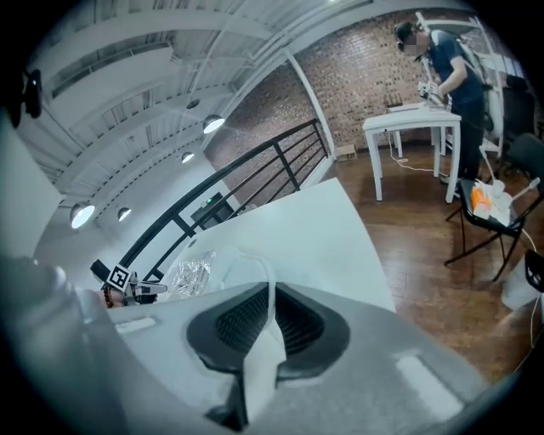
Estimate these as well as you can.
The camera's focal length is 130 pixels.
Input: which is nearer, point (332, 162) or point (167, 244)
Output: point (332, 162)
Input: In terms of distance to the camera, which is greater: point (227, 121) or point (362, 279)?
Output: point (227, 121)
Input: How much more distant than point (365, 233) is point (195, 241)? (in feet) Leave out the unit.
Output: 1.3
Input: For this image, determine the depth of point (280, 184). (in feet) Leave out the unit.
Output: 13.5
